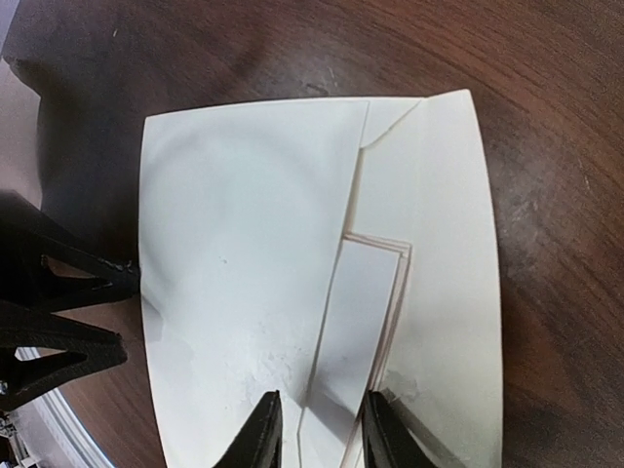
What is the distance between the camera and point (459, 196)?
~7.9 centimetres
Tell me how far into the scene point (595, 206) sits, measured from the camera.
~6.5 centimetres
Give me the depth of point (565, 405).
~7.0 centimetres
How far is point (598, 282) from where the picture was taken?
~6.6 centimetres
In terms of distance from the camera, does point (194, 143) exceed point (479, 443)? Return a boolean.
true
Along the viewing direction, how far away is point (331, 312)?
~9.5 centimetres
